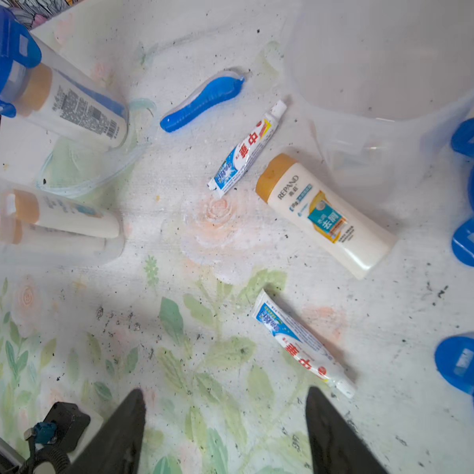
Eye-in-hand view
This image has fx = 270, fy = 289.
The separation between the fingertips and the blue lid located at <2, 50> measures 31.9 centimeters.
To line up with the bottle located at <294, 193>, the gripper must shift right.
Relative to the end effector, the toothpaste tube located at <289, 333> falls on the right.
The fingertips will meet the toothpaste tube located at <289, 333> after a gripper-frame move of 5.6 centimeters right, 7.7 centimeters down and 11.3 centimeters forward.
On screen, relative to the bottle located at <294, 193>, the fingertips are lower.
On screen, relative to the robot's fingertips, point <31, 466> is lower.
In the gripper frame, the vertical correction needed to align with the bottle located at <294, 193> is 2.5 centimeters up.
